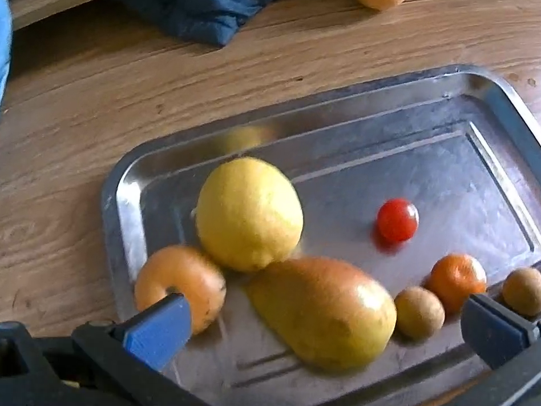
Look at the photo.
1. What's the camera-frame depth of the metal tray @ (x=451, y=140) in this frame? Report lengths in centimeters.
In camera coordinates, the metal tray @ (x=451, y=140) has a depth of 29 centimeters.
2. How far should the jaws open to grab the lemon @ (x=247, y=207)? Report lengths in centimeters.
The lemon @ (x=247, y=207) is roughly 5 centimeters across.
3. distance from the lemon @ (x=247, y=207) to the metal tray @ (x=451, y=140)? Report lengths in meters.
As the crow flies, the lemon @ (x=247, y=207) to the metal tray @ (x=451, y=140) is 0.16 meters.
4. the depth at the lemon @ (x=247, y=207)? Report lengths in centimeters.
The range from the camera to the lemon @ (x=247, y=207) is 20 centimeters.
